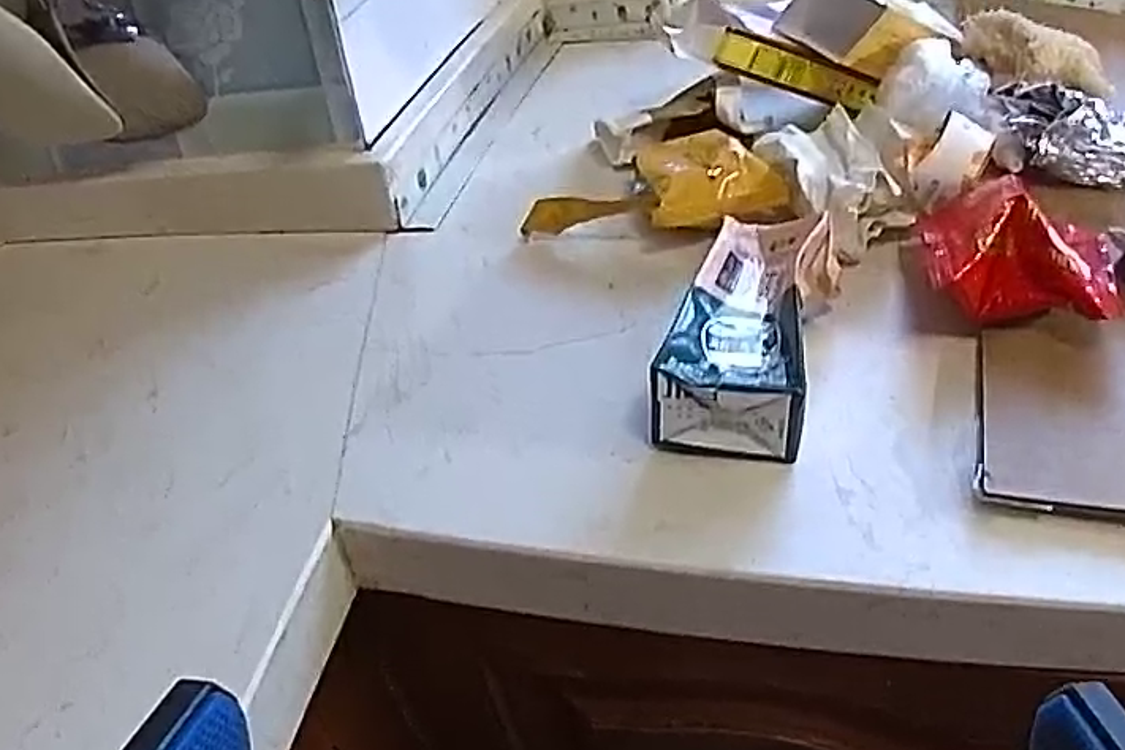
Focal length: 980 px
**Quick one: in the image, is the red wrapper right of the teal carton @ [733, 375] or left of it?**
right

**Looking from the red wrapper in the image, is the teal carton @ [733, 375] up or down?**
down

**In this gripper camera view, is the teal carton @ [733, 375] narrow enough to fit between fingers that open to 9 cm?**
yes

